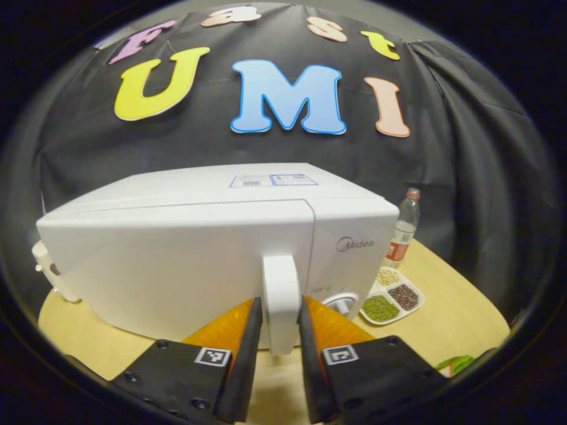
Camera distance of the spot at pixel (303, 140), in centimeters? Digits only.
55.4
Determine the distance from the spot at pixel (295, 105) to the spot at pixel (297, 234). I need it in centimeters. Digits only.
55.7
Check: the spot at pixel (433, 249) nearer than 100 cm to camera? (yes/no)
yes
The spot at pixel (318, 352) — depth, in centimeters? Digits only.
6.6
Which one is less deep in the scene, the spot at pixel (295, 105) or the spot at pixel (279, 343)?
spot at pixel (279, 343)
Camera distance of the spot at pixel (175, 200), in centimeters? Digits only.
13.7
Roughly how far is the spot at pixel (318, 352) from the spot at pixel (433, 249) in the actual scene, in centimeters? Digits only.
91.3
How far is it from the spot at pixel (279, 343) over to the spot at pixel (303, 140), in centimeters? Digits only.
57.9
